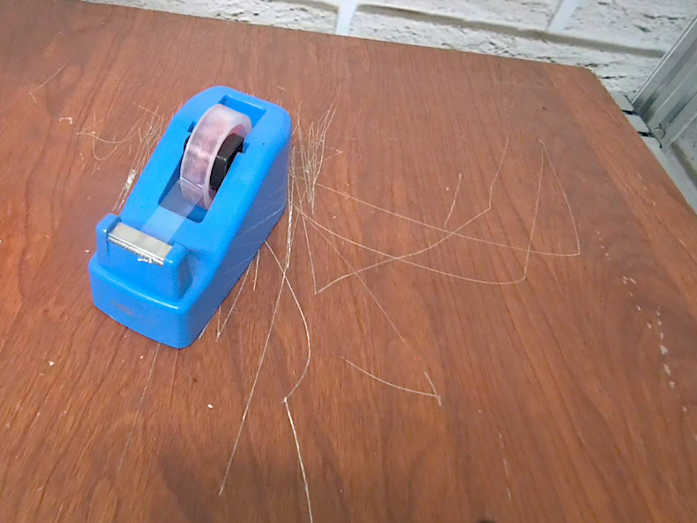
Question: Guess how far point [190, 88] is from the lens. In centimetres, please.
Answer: 29.6 centimeters

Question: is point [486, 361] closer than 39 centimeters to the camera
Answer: yes

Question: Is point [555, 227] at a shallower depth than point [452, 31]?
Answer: yes

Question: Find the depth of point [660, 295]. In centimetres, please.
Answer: 26.8 centimeters

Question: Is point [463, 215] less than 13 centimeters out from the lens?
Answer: no

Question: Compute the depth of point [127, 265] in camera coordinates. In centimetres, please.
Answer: 15.6 centimeters

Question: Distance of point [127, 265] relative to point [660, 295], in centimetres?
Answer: 25.8 centimeters

